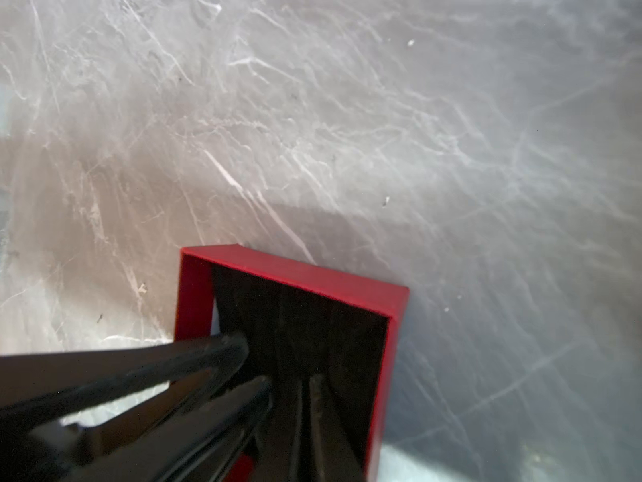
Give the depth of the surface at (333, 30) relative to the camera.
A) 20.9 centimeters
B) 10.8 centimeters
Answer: B)
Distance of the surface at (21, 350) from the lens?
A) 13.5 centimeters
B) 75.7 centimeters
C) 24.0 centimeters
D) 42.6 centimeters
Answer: C)
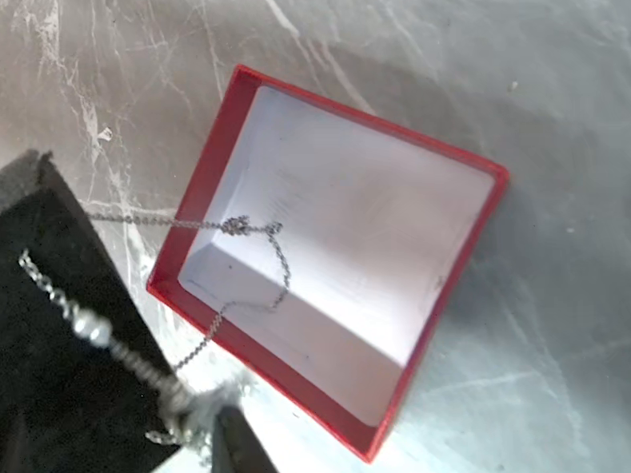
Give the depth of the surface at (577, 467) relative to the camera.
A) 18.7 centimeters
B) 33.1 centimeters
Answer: A)
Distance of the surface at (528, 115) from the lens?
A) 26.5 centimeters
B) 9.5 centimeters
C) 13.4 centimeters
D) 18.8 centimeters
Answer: D)
